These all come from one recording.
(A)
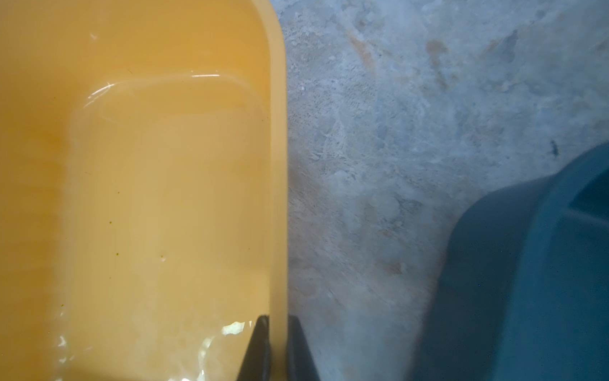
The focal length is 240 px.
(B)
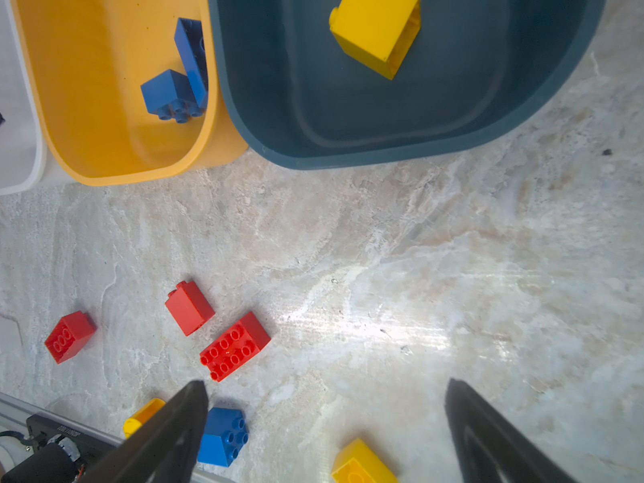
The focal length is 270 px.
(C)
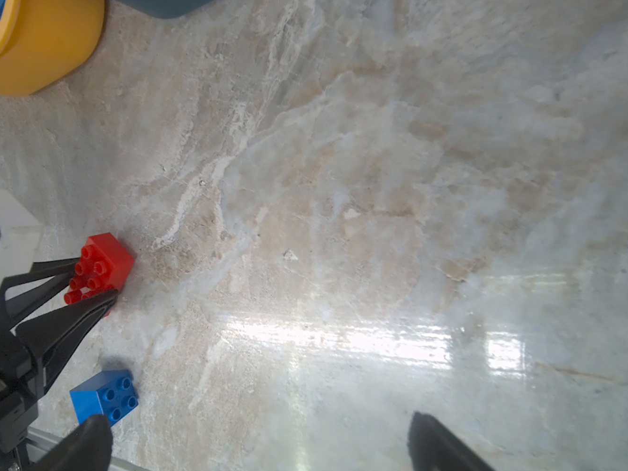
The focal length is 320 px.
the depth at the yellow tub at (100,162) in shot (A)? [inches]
5.7 in

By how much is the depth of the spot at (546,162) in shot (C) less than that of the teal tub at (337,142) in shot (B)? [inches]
1.5 in

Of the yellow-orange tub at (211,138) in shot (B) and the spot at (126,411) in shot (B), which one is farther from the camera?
the spot at (126,411) in shot (B)

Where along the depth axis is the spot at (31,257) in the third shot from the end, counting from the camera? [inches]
5.0 in

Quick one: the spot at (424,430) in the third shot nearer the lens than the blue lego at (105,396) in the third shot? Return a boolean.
true

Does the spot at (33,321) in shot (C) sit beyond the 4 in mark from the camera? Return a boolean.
true

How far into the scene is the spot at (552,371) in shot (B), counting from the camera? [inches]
6.9 in

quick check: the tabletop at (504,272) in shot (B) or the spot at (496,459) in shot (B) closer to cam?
the spot at (496,459) in shot (B)

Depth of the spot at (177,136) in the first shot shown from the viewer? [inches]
5.7 in

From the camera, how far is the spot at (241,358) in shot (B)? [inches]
9.5 in

